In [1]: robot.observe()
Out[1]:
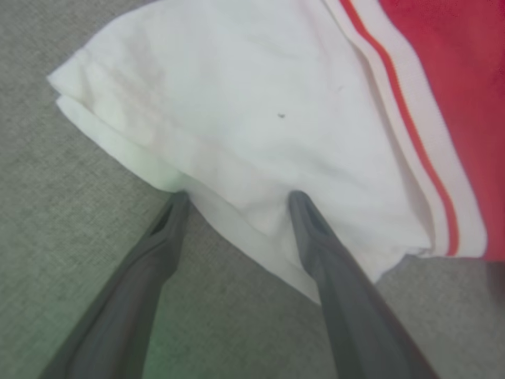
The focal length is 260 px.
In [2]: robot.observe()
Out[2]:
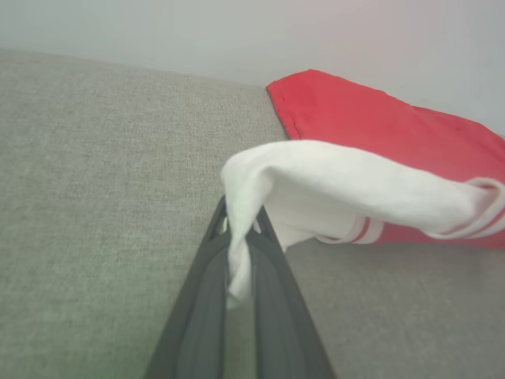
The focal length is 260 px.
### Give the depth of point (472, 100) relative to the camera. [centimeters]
50.4 centimetres.

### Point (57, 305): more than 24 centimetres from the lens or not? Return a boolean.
False

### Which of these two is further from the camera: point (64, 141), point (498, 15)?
Point (498, 15).

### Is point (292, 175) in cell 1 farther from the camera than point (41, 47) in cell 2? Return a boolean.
False

